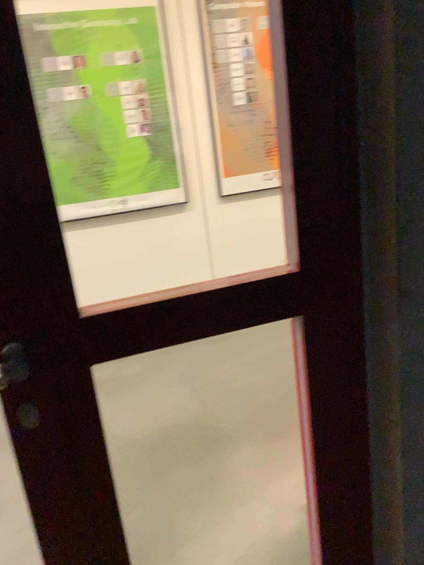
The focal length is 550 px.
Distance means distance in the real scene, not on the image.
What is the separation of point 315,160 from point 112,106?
8.78ft

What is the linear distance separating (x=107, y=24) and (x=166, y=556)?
289 cm

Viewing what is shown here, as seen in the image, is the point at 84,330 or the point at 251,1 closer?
the point at 84,330

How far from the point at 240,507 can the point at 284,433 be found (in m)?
0.56

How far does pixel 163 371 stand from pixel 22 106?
249 cm

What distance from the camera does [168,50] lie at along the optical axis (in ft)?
11.2

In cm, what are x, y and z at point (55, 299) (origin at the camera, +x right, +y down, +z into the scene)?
(-26, 3, 90)

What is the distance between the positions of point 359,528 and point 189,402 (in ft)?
5.46

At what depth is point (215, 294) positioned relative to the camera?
39.3 inches

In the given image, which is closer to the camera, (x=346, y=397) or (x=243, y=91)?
(x=346, y=397)

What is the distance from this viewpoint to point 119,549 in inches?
42.8

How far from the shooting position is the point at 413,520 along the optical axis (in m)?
1.19

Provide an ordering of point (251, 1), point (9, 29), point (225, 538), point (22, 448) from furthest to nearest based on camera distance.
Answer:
point (251, 1), point (225, 538), point (22, 448), point (9, 29)

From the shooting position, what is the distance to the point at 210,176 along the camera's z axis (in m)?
3.71

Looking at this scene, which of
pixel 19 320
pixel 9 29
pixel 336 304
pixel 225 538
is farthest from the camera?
pixel 225 538

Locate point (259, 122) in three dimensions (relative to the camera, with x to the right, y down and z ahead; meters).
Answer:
(0.32, -1.10, 3.72)

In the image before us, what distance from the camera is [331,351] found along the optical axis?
3.58 ft

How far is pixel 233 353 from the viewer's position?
3.35 meters

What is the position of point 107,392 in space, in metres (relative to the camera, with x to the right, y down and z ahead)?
(-0.58, 0.60, 3.02)

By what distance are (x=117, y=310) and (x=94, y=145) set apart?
2.66m

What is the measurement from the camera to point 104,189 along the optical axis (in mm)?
3486

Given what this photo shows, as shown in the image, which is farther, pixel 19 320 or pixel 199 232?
pixel 199 232

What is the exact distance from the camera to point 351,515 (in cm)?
122
